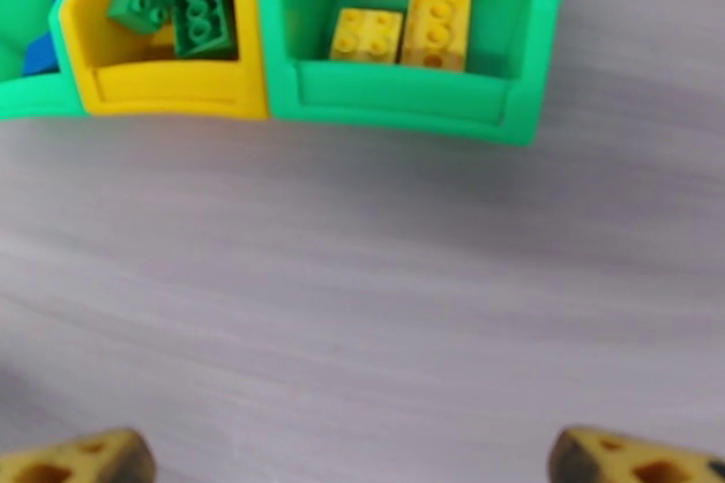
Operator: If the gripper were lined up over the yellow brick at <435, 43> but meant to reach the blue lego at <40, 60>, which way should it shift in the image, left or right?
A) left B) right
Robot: A
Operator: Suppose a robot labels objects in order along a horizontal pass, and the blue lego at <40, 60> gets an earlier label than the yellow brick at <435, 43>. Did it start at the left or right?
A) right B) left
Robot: B
